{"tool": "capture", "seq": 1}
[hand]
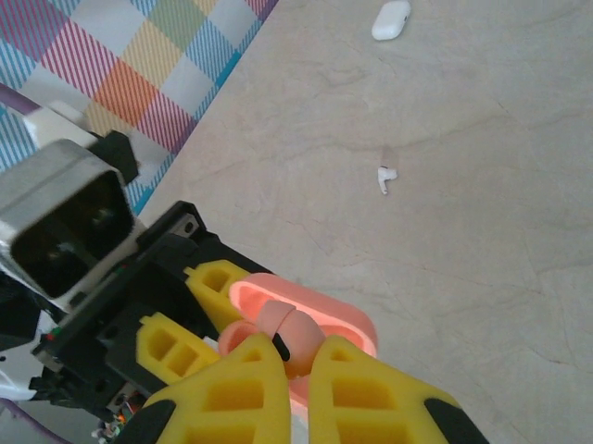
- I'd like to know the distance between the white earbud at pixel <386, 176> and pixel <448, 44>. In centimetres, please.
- It comes to 19.5 cm.
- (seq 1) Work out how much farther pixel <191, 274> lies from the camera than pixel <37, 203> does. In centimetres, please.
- I'd say 5.2 cm.
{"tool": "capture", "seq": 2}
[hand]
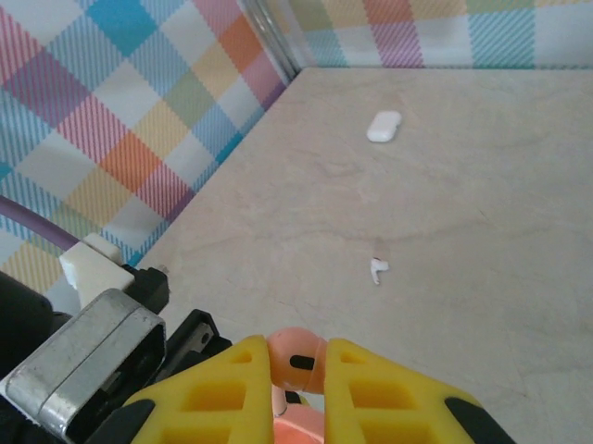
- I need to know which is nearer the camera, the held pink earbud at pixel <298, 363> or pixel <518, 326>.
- Closer: the held pink earbud at pixel <298, 363>
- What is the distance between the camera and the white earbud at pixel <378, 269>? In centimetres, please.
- Depth: 44.5 cm.
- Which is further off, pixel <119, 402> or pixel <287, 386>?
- Pixel <119, 402> is further away.
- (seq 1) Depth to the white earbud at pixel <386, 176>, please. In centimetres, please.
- I'd say 41.6 cm.
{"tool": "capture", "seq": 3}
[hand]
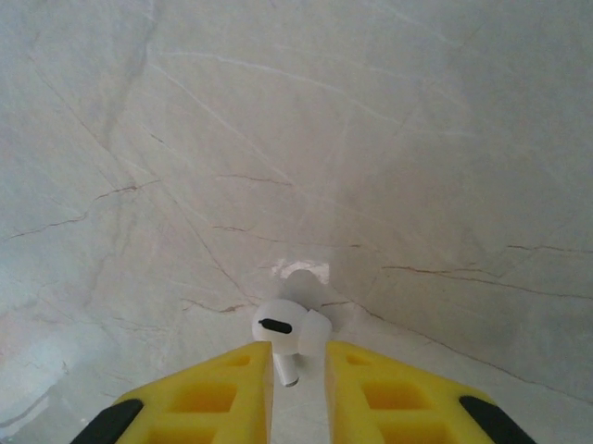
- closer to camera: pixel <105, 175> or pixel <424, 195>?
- Going with pixel <424, 195>.
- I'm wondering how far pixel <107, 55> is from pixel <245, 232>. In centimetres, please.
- That's roughly 6.7 cm.
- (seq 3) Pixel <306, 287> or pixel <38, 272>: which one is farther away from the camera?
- Pixel <38, 272>, it's more distant.
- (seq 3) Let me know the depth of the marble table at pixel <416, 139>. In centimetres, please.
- Maybe 7.7 cm.
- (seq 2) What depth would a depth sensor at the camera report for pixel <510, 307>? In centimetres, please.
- It's about 36.0 cm away.
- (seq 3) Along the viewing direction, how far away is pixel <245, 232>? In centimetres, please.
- Looks like 11.0 cm.
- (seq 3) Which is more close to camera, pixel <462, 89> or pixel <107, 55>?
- Should be pixel <462, 89>.
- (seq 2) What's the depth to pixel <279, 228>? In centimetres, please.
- Looks like 57.6 cm.
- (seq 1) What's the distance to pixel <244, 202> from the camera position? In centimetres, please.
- It's roughly 54.7 cm from the lens.
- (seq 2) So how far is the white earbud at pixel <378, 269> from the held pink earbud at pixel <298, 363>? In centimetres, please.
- My estimate is 37.6 cm.
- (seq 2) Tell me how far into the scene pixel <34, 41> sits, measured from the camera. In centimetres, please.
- About 54.6 cm from the camera.
